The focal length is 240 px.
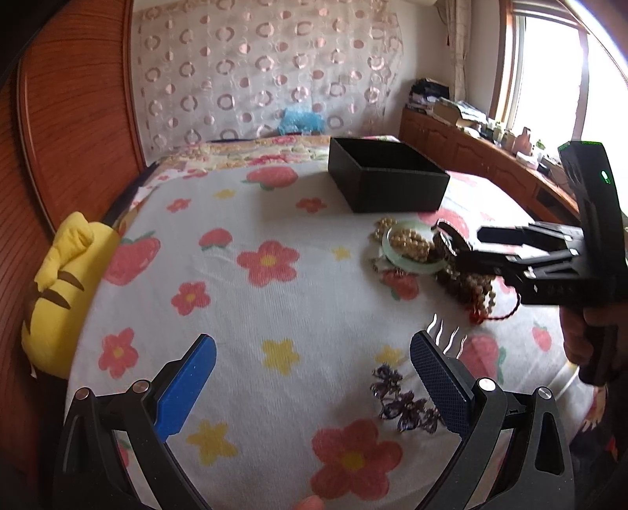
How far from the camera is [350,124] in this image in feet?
6.140

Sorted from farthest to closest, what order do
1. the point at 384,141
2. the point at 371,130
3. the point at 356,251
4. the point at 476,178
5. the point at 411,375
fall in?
the point at 371,130, the point at 476,178, the point at 384,141, the point at 356,251, the point at 411,375

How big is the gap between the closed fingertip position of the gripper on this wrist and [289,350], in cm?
3.5

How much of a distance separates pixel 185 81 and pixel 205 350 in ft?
7.154

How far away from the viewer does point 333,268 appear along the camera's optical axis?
209 millimetres

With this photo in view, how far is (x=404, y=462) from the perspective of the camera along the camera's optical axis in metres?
0.100

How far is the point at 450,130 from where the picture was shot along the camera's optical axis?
1374 millimetres

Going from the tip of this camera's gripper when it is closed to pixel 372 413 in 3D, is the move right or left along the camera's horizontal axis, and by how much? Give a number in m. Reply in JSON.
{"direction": "right", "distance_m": 0.036}

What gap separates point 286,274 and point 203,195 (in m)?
0.188

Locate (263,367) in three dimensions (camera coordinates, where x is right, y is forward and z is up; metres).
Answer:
(-0.032, 0.144, -0.065)

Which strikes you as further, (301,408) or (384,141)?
(384,141)

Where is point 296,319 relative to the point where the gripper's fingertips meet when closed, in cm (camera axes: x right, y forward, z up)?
(-1.2, 4.1, -0.3)

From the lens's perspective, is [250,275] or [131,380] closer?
[131,380]

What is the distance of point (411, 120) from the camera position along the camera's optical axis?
1773 millimetres

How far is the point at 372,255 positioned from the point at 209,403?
0.603ft

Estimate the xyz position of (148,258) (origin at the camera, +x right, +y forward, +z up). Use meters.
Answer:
(-0.169, 0.206, 0.008)

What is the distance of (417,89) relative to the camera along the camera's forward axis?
1616 mm

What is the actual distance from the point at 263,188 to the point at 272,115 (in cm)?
187.0

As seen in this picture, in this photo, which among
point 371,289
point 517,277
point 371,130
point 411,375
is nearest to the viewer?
point 517,277

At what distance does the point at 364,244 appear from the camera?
0.234m

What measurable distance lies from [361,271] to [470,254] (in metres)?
0.094

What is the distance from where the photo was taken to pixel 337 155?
0.297m

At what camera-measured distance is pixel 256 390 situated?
0.435 ft

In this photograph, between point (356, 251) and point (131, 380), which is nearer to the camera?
point (131, 380)

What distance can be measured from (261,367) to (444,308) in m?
0.153

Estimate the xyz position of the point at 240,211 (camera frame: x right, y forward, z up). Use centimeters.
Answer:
(-8.5, 26.6, 6.4)

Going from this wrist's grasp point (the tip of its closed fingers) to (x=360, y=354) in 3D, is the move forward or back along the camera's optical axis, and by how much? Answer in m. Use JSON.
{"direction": "forward", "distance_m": 0.023}
